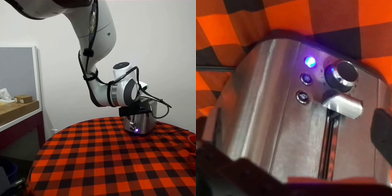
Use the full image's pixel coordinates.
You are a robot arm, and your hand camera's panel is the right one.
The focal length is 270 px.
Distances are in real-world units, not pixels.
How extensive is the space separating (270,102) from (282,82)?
0.020m

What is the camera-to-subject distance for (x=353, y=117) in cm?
21.8

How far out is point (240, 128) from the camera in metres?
0.192

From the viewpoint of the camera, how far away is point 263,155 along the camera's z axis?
7.17 inches

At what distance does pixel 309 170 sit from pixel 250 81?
8.0cm

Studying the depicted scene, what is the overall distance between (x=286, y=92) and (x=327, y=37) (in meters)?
0.080

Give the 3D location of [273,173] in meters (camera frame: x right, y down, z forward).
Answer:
(-0.014, 0.049, 0.180)

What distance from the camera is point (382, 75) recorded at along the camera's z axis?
27.6 cm

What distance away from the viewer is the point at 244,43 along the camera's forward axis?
277mm

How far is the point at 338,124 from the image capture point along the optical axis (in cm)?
21.7

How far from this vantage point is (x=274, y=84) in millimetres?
209

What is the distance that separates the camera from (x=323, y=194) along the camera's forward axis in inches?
3.72

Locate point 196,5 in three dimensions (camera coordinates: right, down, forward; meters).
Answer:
(-0.093, -0.089, 0.248)

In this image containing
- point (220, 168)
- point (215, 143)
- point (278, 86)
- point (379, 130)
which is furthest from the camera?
point (278, 86)

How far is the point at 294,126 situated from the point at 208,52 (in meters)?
0.154

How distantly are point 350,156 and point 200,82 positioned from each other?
22.0cm

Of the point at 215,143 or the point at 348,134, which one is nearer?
the point at 215,143

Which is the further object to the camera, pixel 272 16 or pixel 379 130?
pixel 272 16

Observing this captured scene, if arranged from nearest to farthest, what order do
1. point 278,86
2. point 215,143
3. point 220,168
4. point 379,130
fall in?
point 220,168, point 215,143, point 379,130, point 278,86

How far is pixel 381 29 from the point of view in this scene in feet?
0.801

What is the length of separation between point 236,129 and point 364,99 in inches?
4.34

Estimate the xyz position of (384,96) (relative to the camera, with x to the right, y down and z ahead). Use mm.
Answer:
(77, -2, 255)

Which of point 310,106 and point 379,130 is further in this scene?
point 310,106
